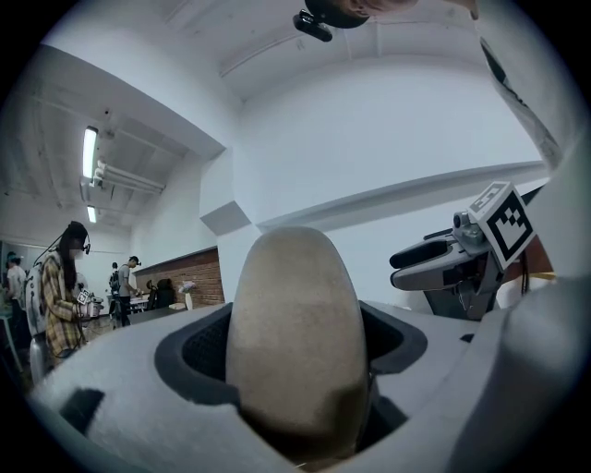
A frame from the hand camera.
The spot at pixel x=266, y=301 is how far from the camera? A rough figure will do.
roughly 78 millimetres
Could you work out the distance between the spot at pixel x=266, y=301 and the spot at pixel x=204, y=183? A rough figure will do.
roughly 1278 millimetres
Report the depth value at the spot at pixel x=204, y=183. A rough figure will do.
roughly 1001 millimetres
What distance is there between the spot at pixel x=380, y=156 and the spot at pixel x=318, y=158? A rough figure will do.
roughly 395 millimetres
Which object, the spot at pixel x=380, y=156 or the spot at pixel x=318, y=158, has more distance to the camera?
the spot at pixel x=318, y=158
